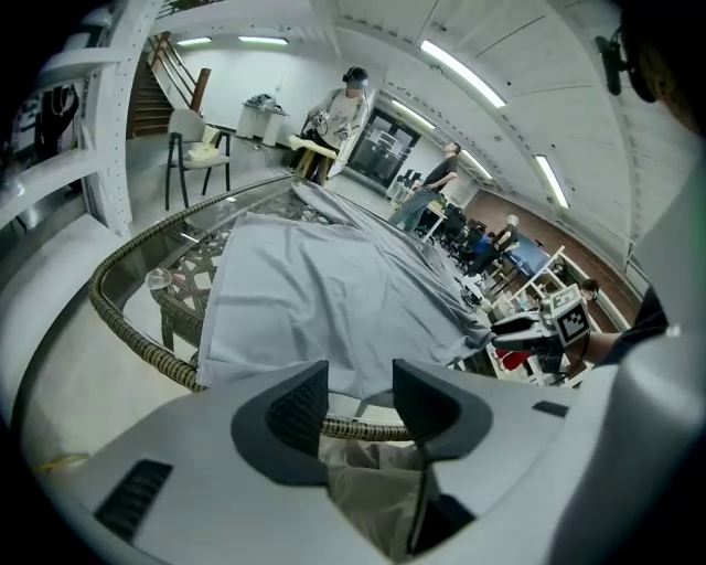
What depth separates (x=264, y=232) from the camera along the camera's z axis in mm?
233

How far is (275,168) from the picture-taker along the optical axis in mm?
2395

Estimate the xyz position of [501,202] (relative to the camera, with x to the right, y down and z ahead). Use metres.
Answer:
(4.230, -2.291, 3.724)

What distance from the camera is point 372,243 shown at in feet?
1.252

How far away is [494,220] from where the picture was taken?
150.53 inches

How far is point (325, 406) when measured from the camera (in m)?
0.104

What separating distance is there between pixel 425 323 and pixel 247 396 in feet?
0.881

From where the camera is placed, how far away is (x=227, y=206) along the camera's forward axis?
240mm

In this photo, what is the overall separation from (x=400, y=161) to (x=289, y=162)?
3.526m

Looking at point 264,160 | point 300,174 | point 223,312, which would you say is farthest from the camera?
point 264,160

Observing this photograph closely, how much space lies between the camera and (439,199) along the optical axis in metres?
2.935

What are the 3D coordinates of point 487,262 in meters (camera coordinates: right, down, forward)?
(2.701, -0.384, 2.955)

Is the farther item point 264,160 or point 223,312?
point 264,160

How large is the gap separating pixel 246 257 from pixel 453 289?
0.461 m

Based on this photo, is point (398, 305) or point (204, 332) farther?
point (398, 305)

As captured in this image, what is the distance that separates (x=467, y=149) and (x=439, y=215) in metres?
2.507

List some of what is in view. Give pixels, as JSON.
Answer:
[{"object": "chair", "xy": [185, 124]}]

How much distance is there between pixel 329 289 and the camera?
216 millimetres
